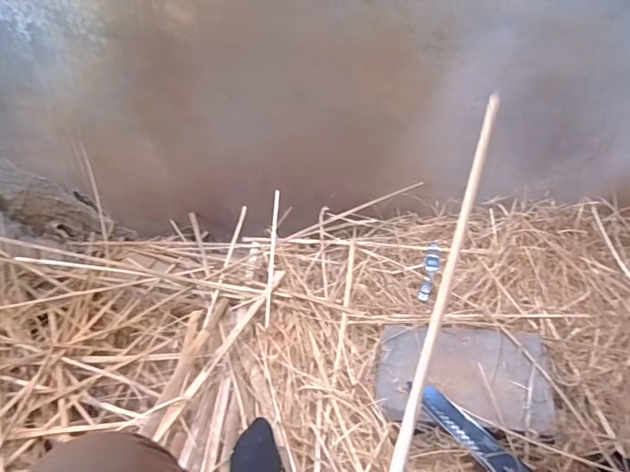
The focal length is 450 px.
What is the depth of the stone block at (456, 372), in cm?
78.3
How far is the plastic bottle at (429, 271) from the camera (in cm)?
96.6
